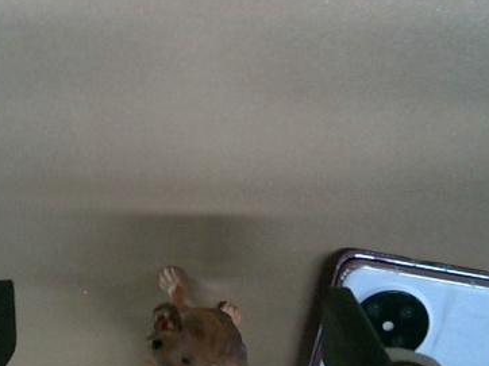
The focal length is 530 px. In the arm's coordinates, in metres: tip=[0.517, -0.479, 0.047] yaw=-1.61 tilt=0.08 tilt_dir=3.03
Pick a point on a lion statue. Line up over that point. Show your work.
Lion statue: pixel (196, 363)
Spot straight below the gripper: (169, 317)
Offset right in the picture ≈ 0.008 m
Offset up in the picture ≈ -0.010 m
Picture right, in the arm's axes = (cos(yaw), sin(yaw)) = (cos(-1.61), sin(-1.61)) = (-0.039, -0.999)
Picture up, in the arm's axes = (-sin(yaw), cos(yaw)) = (0.999, -0.039)
Move = offset right × picture right + offset up × picture up = 0.008 × (-0.039, -0.999) + (-0.010) × (0.999, -0.039) = (-0.010, -0.008) m
Target = tip + move = (0.517, -0.479) + (-0.010, -0.008) = (0.507, -0.487) m
Length of the move = √((-0.010)² + (-0.008)²) = 0.013 m
Lined up before the move (within 0.02 m)? 0.013 < 0.02, so yes
